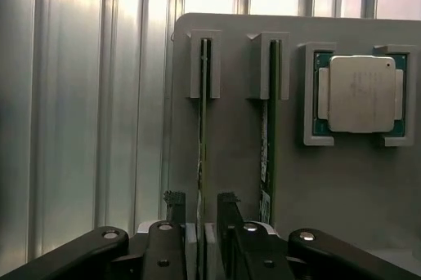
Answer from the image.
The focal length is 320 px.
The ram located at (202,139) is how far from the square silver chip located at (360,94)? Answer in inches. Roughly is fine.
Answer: 4 inches
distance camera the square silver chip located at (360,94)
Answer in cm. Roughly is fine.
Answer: 18 centimetres
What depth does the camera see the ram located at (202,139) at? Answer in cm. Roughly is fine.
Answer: 17 centimetres
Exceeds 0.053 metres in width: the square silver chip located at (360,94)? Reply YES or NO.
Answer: NO
